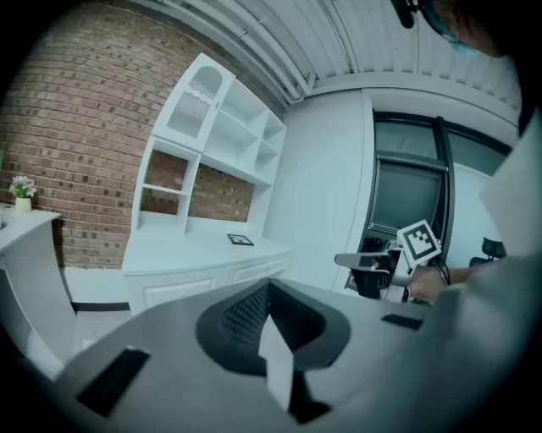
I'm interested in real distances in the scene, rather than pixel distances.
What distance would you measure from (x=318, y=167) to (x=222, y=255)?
1208 millimetres

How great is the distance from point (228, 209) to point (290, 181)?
749 mm

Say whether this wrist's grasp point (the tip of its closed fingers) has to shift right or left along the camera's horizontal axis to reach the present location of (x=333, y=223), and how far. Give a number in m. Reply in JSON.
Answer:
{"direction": "right", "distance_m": 0.578}

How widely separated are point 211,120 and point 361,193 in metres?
1.277

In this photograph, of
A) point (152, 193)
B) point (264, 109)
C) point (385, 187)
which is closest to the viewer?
point (152, 193)

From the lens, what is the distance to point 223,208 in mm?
1208

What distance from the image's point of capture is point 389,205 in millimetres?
1036

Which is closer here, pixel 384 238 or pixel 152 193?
pixel 152 193

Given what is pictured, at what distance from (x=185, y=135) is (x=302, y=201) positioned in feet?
3.724

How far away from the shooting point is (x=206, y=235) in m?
0.810

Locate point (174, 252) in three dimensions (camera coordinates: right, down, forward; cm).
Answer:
(-40.6, 15.4, 46.4)

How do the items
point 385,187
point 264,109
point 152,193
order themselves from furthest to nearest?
1. point 385,187
2. point 264,109
3. point 152,193

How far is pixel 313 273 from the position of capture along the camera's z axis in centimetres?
115.3

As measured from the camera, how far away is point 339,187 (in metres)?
1.108

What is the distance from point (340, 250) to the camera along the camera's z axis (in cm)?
105.1

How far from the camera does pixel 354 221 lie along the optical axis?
100.7 centimetres

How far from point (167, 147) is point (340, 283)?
1646 millimetres

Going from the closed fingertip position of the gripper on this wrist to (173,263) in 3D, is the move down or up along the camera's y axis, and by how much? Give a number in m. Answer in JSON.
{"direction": "down", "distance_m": 0.116}

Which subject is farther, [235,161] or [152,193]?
[235,161]

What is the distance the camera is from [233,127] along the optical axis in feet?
2.747

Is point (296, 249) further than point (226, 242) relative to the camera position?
Yes

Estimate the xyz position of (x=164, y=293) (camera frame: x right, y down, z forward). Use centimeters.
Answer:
(-36.8, 26.9, 33.3)

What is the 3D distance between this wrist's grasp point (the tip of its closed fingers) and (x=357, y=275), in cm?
21.7

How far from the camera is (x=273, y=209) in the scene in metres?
1.496

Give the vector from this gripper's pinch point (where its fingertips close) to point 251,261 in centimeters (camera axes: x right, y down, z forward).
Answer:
(-10.3, 18.7, 54.3)

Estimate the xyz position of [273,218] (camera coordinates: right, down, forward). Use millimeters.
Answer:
(48, 23, 1478)

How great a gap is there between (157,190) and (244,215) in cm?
88.0
